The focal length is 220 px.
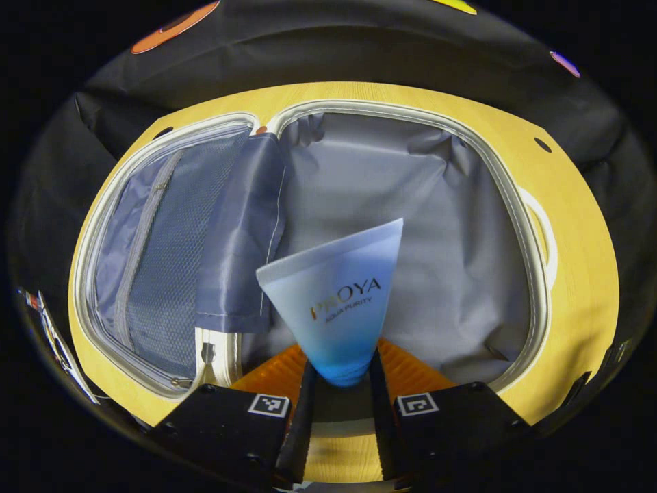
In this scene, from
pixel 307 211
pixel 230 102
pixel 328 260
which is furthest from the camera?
pixel 230 102

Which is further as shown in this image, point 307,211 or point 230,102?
point 230,102

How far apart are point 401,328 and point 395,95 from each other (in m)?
0.462

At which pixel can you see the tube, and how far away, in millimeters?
[337,302], 78 millimeters

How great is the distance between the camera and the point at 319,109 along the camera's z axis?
0.574ft

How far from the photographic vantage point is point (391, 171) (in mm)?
201

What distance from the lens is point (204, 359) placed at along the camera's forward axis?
0.085 m

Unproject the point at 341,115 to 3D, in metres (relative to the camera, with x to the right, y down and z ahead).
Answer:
(0.010, -0.147, 0.180)

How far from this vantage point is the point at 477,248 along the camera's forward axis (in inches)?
6.10

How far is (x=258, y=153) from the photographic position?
13.8cm

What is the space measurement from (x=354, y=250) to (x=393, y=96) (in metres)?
0.442

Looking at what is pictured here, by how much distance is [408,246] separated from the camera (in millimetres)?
173

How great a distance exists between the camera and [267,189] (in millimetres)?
143

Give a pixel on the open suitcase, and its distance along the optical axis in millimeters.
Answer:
[525, 274], 103 millimeters

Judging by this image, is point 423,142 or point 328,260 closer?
point 328,260

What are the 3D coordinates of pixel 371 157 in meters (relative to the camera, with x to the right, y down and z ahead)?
(0.043, -0.105, 0.207)

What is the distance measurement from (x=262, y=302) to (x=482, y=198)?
0.195 meters

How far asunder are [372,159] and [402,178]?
0.128 ft

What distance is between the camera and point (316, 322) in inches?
3.15
